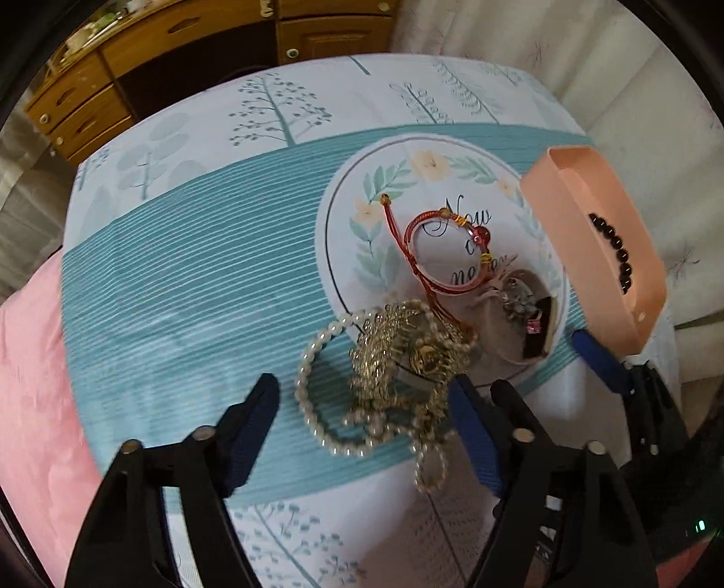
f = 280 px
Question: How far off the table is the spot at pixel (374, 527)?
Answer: 0.0cm

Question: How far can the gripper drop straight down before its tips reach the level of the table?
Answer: 2.4cm

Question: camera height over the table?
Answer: 15.8cm

